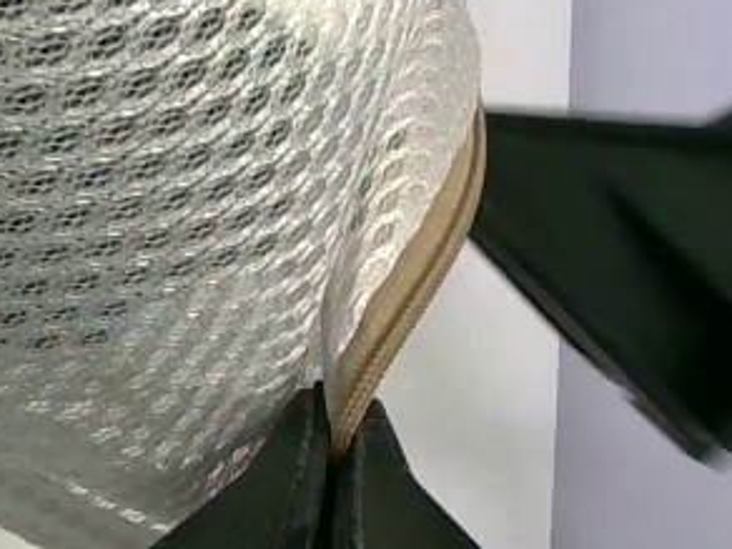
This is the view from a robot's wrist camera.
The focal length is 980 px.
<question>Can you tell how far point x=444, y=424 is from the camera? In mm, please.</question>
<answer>561 millimetres.</answer>
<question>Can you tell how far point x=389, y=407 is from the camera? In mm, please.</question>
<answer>489 millimetres.</answer>
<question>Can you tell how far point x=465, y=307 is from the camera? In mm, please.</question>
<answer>592 millimetres.</answer>
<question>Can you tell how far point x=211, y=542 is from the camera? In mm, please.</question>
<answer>88 millimetres.</answer>
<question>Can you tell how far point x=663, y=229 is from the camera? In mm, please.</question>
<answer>181 millimetres.</answer>
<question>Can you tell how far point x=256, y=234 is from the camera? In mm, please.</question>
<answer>115 millimetres.</answer>
